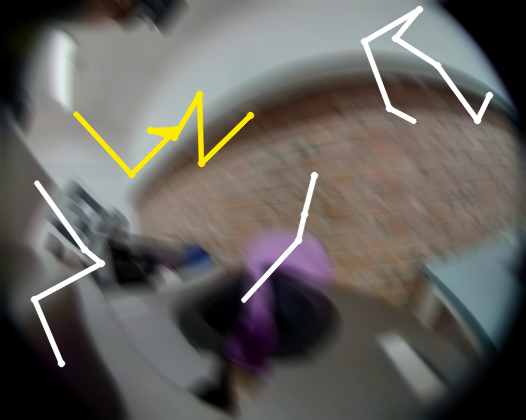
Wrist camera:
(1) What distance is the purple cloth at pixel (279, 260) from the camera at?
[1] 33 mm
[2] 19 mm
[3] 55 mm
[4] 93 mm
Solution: [4]
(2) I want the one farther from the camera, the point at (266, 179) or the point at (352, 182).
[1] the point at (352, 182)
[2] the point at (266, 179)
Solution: [2]
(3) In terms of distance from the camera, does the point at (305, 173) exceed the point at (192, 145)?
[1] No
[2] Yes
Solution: [1]
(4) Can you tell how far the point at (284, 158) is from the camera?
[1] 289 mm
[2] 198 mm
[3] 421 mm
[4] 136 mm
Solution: [3]
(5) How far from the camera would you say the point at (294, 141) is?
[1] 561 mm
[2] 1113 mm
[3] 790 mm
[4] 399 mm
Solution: [4]
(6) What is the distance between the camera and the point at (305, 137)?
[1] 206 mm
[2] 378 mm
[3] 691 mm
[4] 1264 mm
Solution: [2]
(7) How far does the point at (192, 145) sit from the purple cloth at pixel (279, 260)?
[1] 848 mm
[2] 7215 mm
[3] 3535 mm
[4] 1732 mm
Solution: [1]
